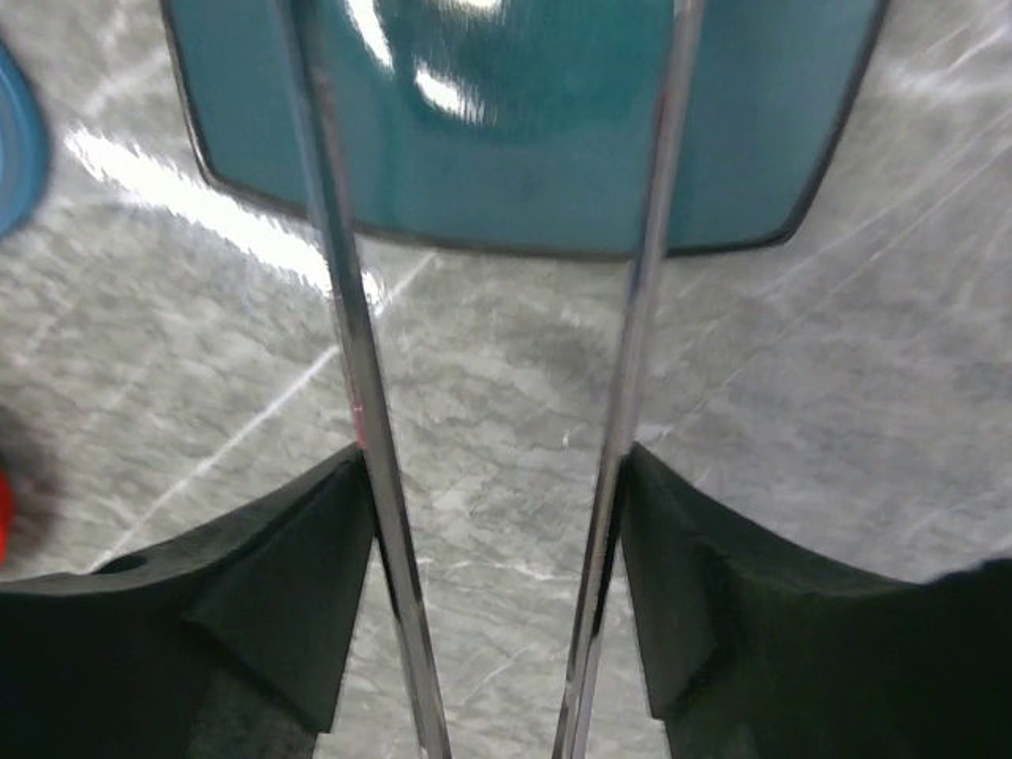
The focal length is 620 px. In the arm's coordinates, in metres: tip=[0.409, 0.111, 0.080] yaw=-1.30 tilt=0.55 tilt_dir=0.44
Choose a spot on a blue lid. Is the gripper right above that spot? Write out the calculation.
Blue lid: pixel (29, 169)
Where the gripper would land: (525, 366)
Offset right in the image: about -0.160 m
Offset up in the image: about 0.065 m
Image right, in the arm's axes = (cos(yaw), sin(yaw)) = (cos(-1.30), sin(-1.30)) = (0.267, -0.964)
Image up, in the arm's axes = (-sin(yaw), cos(yaw)) = (0.964, 0.267)
Move = offset right * image right + offset up * image up = -0.160 * (0.267, -0.964) + 0.065 * (0.964, 0.267) = (0.020, 0.172) m
Goal = tip + move = (0.409, 0.111) + (0.020, 0.172) = (0.429, 0.283) m
Length of the move = sqrt(0.020^2 + 0.172^2) = 0.173 m
Lined up (within 0.02 m)? 0.173 >= 0.02, so no
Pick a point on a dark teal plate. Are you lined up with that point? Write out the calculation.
Dark teal plate: pixel (497, 117)
Where the gripper would land: (525, 366)
Offset right in the image: about -0.006 m
Offset up in the image: about 0.079 m
Image right, in the arm's axes = (cos(yaw), sin(yaw)) = (cos(-1.30), sin(-1.30)) = (0.267, -0.964)
Image up, in the arm's axes = (-sin(yaw), cos(yaw)) = (0.964, 0.267)
Move = offset right * image right + offset up * image up = -0.006 * (0.267, -0.964) + 0.079 * (0.964, 0.267) = (0.075, 0.027) m
Goal = tip + move = (0.409, 0.111) + (0.075, 0.027) = (0.484, 0.138) m
Length of the move = sqrt(0.075^2 + 0.027^2) = 0.080 m
Lined up (within 0.02 m)? 0.080 >= 0.02, so no
